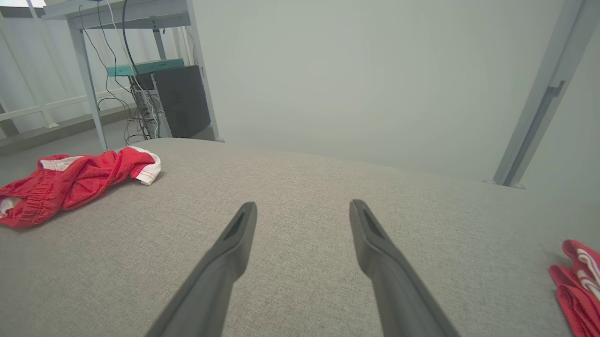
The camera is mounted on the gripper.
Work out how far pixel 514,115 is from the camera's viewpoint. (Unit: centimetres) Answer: 54.6 centimetres
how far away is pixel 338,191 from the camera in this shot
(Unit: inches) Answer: 13.2 inches
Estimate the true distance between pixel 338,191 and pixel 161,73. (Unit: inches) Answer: 46.9 inches
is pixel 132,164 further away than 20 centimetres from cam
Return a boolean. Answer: true
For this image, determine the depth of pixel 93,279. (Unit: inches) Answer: 8.9 inches
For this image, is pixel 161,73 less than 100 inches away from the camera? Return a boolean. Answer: true
